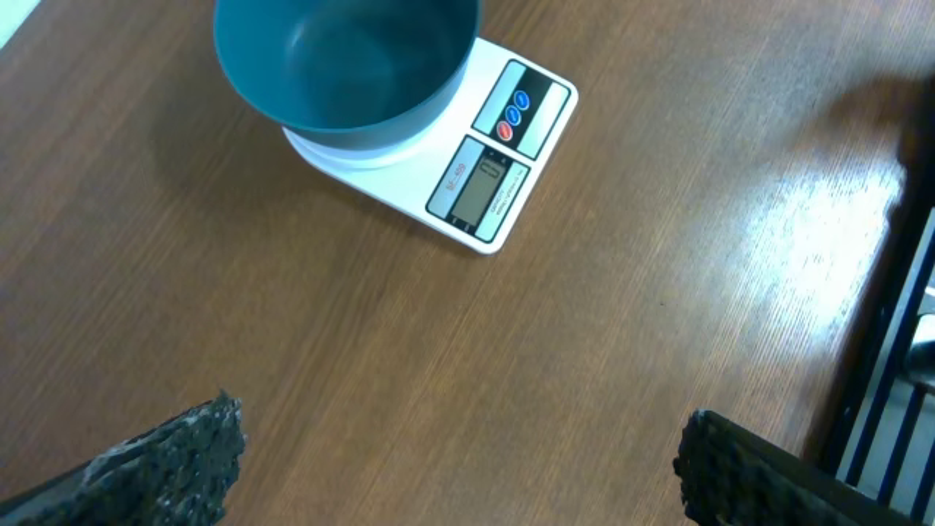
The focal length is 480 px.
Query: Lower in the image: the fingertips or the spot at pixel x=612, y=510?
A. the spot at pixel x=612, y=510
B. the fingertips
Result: A. the spot at pixel x=612, y=510
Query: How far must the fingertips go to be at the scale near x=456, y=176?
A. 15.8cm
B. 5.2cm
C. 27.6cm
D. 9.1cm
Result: C. 27.6cm
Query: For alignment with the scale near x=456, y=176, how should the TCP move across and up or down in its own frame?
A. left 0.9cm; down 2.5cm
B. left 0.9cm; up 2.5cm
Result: A. left 0.9cm; down 2.5cm
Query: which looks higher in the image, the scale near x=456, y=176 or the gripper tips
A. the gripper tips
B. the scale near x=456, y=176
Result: B. the scale near x=456, y=176
